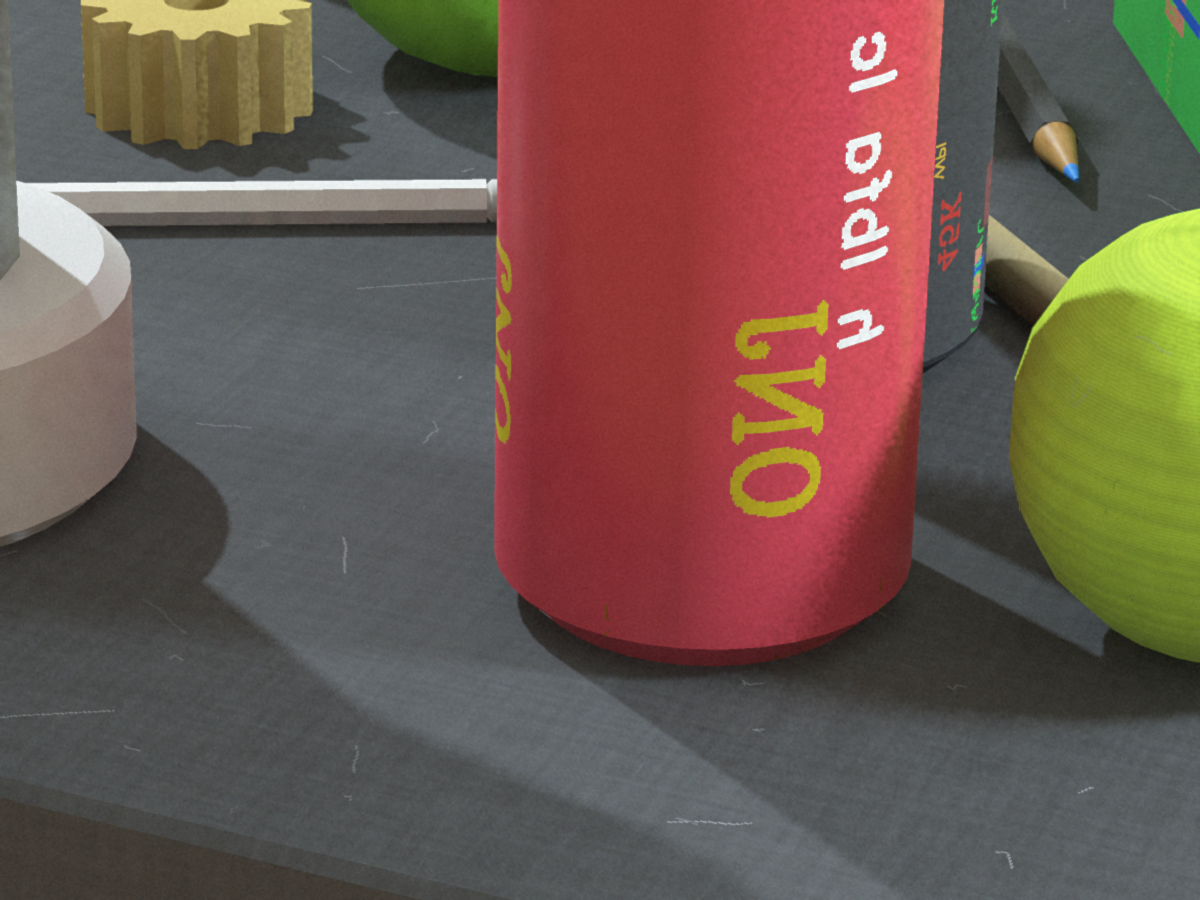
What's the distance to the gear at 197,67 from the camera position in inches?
Roughly 29.9 inches
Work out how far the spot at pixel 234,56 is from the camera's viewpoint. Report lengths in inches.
Roughly 29.9 inches
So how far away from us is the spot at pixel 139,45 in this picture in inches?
Roughly 29.8 inches
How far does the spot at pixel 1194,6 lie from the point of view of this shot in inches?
Roughly 30.3 inches
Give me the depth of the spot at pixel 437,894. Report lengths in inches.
Roughly 21.1 inches
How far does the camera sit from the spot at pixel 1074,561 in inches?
Roughly 22.7 inches
